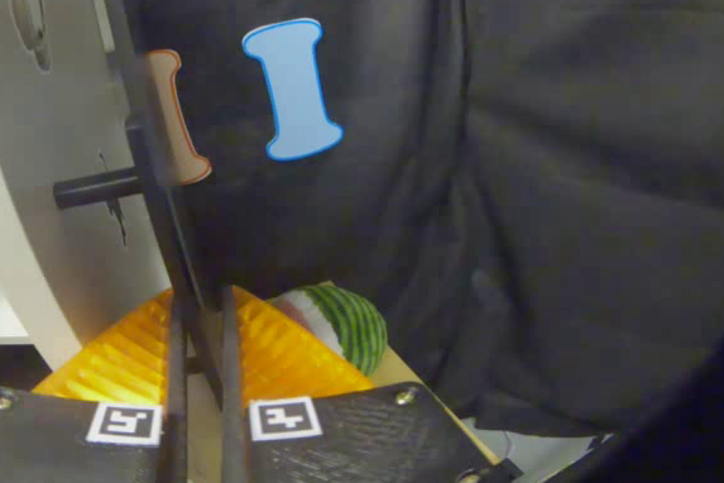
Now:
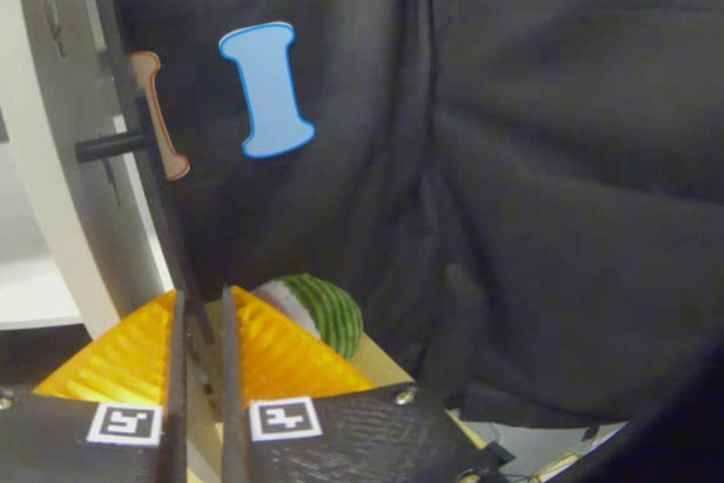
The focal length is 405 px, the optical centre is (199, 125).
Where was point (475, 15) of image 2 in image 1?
[509, 13]
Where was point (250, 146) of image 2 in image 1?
[275, 147]
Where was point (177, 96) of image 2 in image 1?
[198, 95]
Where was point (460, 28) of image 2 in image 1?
[494, 26]
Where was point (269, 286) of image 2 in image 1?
[290, 295]
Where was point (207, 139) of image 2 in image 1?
[230, 140]
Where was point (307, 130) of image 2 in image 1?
[335, 132]
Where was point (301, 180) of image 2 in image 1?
[328, 183]
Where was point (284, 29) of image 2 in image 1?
[311, 26]
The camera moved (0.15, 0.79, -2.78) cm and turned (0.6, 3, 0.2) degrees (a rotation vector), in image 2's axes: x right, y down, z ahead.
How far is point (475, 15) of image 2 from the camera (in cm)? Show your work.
In image 1: (509, 13)
Lens distortion: too large to triangulate
Depth: about 42.5 cm
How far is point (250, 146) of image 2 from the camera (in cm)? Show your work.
In image 1: (275, 147)
Lens distortion: small
Without the rotation = (275, 147) rotated by (-0.6, -3, -0.2) degrees = (253, 151)
Disparity in y = 151 - 146 = 5 px, too small to triangulate
Depth: about 62.0 cm
